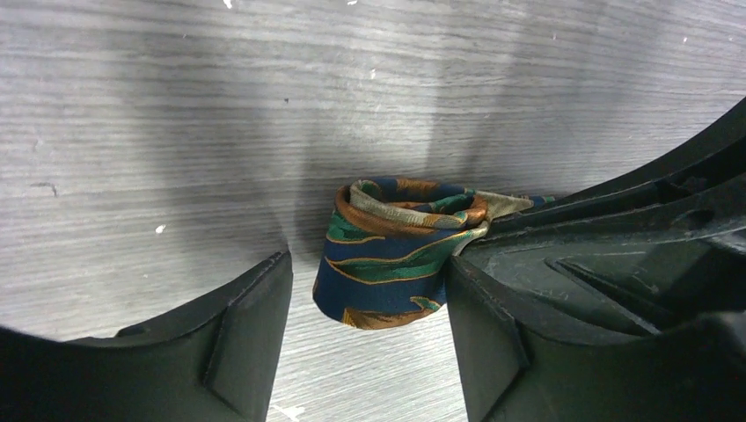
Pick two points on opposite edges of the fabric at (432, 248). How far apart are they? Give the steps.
Actual size ~ 5.3 cm
Edges: (423, 317), (441, 183)
Size in pixels = sqrt((441 - 423)**2 + (317 - 183)**2) = 135 px
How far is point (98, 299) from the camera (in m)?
0.125
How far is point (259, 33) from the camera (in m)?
0.109
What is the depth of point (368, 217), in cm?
12.4
